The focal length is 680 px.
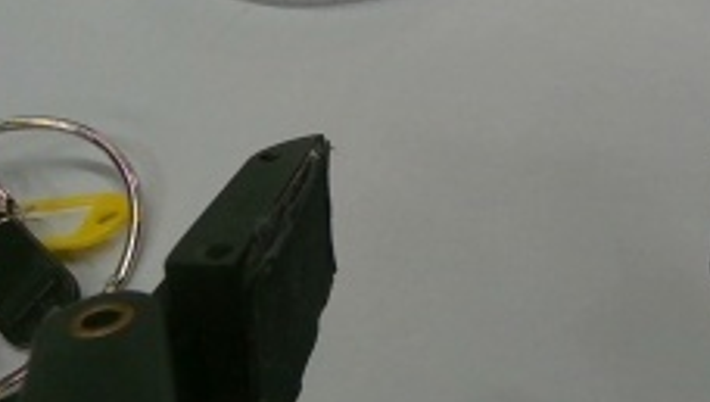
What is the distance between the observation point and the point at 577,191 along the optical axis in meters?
0.180

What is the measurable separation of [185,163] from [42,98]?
74mm

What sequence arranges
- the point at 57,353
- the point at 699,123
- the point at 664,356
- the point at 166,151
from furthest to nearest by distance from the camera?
the point at 166,151 → the point at 699,123 → the point at 664,356 → the point at 57,353

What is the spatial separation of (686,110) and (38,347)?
175 millimetres

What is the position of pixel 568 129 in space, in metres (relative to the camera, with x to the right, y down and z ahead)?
(0.063, -0.021, 0.193)

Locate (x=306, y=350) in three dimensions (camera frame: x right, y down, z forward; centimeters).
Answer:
(-0.6, 1.9, 9.0)

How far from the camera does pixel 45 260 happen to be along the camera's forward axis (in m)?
0.201

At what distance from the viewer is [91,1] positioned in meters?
0.295

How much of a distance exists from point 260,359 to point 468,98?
0.150m

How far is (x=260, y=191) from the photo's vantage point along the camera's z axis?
8.7cm

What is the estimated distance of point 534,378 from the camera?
0.155 meters

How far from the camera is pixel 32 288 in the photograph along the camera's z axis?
19.8 cm

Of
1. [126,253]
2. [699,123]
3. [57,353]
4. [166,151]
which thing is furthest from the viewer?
[166,151]

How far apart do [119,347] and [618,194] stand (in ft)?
0.464

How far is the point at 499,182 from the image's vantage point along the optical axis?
188 millimetres

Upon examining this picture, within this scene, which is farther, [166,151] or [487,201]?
[166,151]

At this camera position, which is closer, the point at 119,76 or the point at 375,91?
the point at 375,91

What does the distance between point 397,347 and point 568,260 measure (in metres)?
0.048

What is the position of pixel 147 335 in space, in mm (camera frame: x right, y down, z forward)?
(-19, 13, 71)

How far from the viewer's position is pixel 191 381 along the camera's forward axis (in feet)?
0.253

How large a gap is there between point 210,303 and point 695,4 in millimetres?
201

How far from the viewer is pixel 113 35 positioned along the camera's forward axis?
0.908ft
